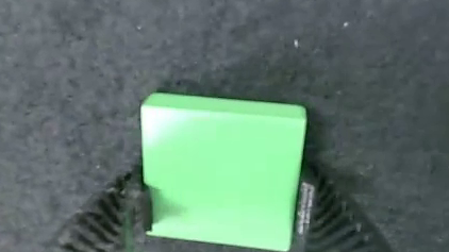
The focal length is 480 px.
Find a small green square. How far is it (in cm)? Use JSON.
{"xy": [220, 158], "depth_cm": 10.7}
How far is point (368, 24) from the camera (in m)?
0.10
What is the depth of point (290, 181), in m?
0.11
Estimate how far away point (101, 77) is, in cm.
11.2
